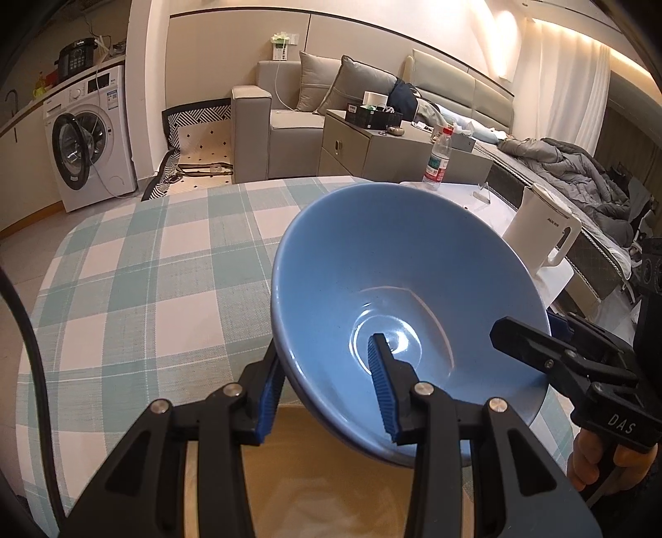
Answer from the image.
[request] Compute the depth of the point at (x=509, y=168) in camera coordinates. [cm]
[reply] 116.8
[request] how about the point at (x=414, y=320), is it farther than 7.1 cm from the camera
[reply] Yes.
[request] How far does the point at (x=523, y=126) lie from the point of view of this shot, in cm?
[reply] 212.3
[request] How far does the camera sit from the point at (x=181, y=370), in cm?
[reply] 19.5
